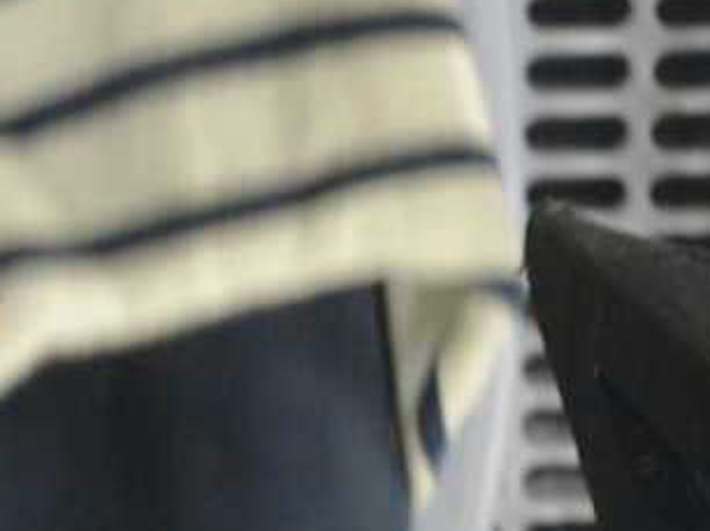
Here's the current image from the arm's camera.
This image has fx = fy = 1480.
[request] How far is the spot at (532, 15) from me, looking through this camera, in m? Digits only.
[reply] 0.373
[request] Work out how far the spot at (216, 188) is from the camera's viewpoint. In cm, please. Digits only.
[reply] 20.0
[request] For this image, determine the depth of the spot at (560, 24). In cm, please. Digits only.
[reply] 37.4
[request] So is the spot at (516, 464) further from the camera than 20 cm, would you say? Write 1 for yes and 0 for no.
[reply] 1
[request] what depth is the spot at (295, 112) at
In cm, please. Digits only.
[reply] 20.2
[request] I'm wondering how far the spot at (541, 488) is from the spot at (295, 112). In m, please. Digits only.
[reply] 0.221
